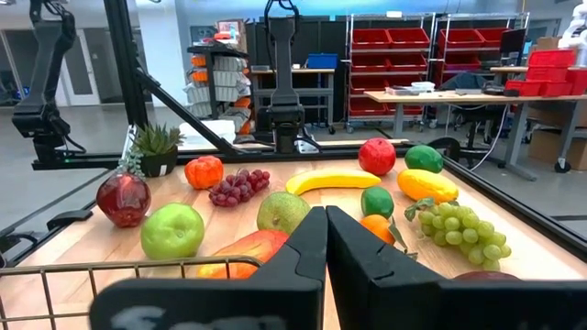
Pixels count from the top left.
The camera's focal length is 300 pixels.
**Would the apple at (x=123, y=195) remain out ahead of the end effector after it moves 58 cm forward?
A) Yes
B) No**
B)

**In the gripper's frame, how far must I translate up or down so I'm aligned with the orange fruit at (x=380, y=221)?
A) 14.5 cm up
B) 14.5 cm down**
B)

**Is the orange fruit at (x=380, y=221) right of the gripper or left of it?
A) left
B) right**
B)

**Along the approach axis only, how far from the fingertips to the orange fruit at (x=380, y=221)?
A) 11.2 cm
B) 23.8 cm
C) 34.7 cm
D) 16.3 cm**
B)

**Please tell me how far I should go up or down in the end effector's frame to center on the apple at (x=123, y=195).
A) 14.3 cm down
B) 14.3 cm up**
A)

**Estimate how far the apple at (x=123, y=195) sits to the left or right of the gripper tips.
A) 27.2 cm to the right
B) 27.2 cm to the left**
B)

